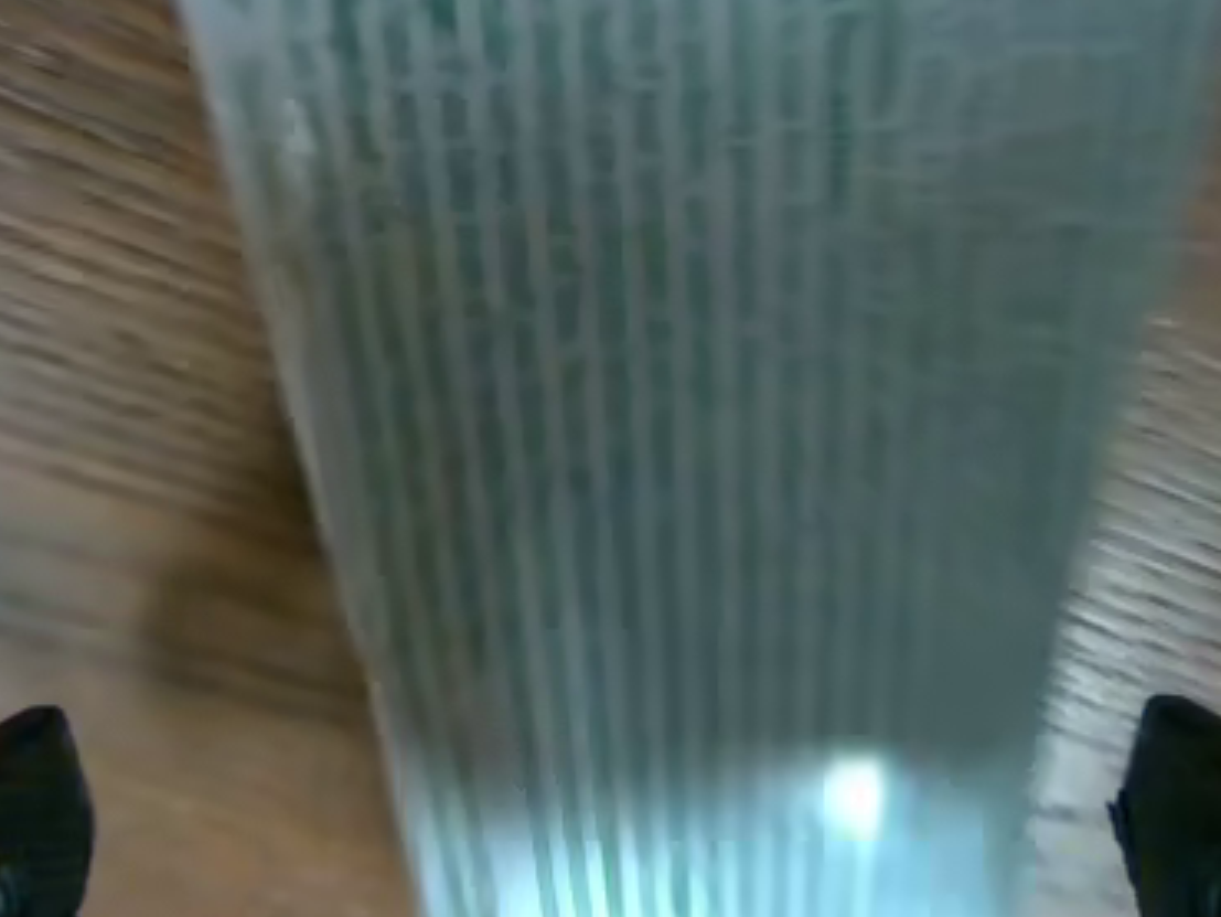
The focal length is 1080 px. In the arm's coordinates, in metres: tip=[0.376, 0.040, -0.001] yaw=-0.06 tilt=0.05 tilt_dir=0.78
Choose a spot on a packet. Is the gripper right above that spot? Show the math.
Packet: at (713, 345)
Where the gripper would land: (604, 702)
Error right in the image ~ 0.009 m
Error up in the image ~ 0.037 m
Image right, in the arm's axes = (cos(yaw), sin(yaw)) = (cos(-0.06), sin(-0.06)) = (0.998, -0.060)
Image up, in the arm's axes = (-sin(yaw), cos(yaw)) = (0.060, 0.998)
Move = error right * image right + error up * image up = 0.009 * (0.998, -0.060) + 0.037 * (0.060, 0.998) = (0.011, 0.036) m
Goal = tip + move = (0.376, 0.040) + (0.011, 0.036) = (0.387, 0.076) m
Distance to move = sqrt(0.011**2 + 0.036**2) = 0.038 m
Lined up (within 0.02 m)? 0.038 >= 0.02, so no
